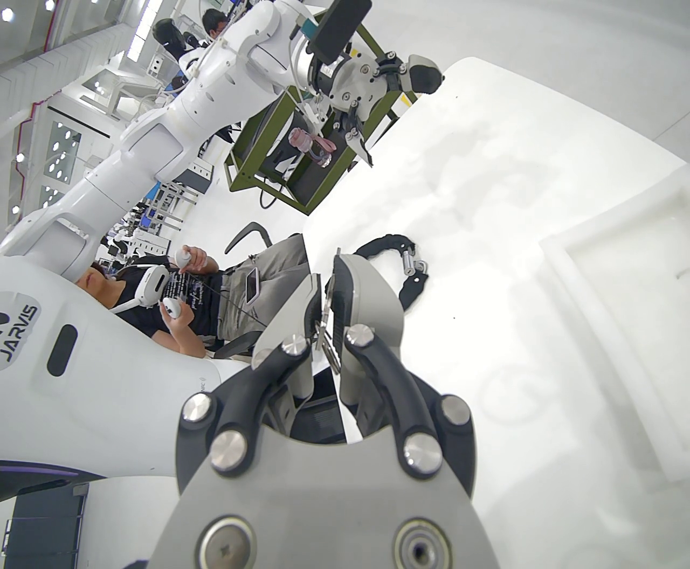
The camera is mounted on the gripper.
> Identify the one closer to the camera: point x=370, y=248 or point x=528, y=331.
point x=528, y=331
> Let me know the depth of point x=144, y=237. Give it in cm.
419.5 centimeters
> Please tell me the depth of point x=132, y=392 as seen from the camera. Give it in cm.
35.8 centimeters
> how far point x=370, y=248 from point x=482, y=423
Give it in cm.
35.5 centimeters
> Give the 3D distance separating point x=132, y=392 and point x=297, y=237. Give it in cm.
74.1 centimeters
